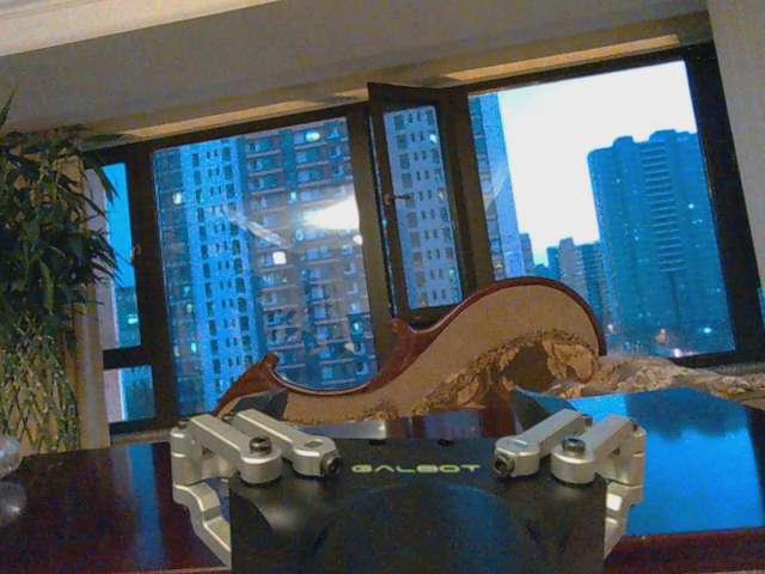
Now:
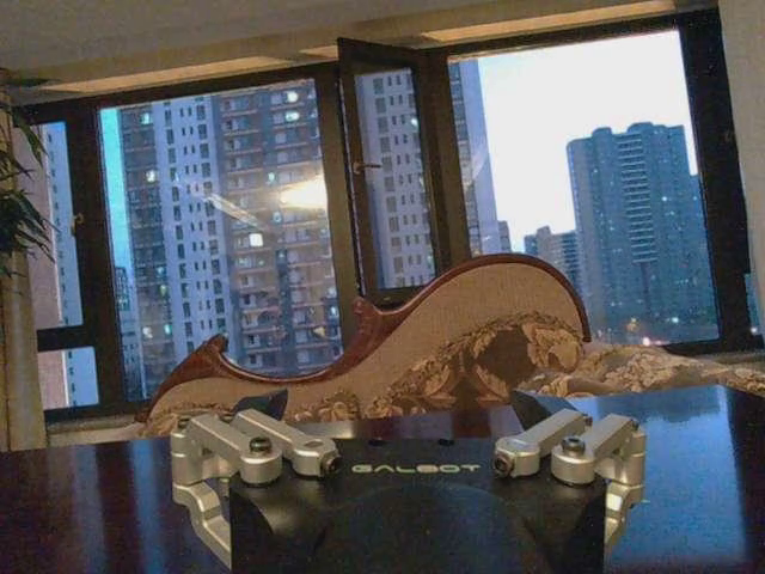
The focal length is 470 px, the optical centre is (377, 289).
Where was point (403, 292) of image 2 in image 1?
[432, 311]
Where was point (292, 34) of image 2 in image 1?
[327, 80]
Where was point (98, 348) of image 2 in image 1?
[154, 366]
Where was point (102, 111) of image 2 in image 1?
[157, 153]
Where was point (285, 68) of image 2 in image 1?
[320, 109]
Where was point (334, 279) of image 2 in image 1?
[363, 298]
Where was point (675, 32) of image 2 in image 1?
[681, 63]
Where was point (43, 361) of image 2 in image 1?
[106, 378]
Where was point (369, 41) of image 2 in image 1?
[396, 83]
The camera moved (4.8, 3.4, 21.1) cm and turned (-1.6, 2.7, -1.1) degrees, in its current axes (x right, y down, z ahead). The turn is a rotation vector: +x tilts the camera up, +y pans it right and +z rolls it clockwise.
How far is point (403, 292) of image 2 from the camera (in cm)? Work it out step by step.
In image 1: (432, 311)
Lens distortion: small
Corrected for the turn = (432, 311) rotated by (1.6, -2.7, 1.1) degrees = (409, 299)
Parallax in y = 299 - 292 = 7 px, too small to triangulate
Depth ≈ 231.7 cm
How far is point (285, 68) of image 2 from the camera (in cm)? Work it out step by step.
In image 1: (320, 109)
Lens distortion: small
Corrected for the turn = (320, 109) rotated by (1.6, -2.7, 1.1) degrees = (300, 91)
Parallax in y = 91 - 68 = 23 px
Pixels from centre = 91 - 289 = -198 px
Depth = (focal length · move down - pixels from centre · move ahead) / parallax = (470 · 3.4 - (-198) · 21.1) / 23 = (1598 - (-4177.8)) / 23 = 5775.8 / 23 = 251.1 cm
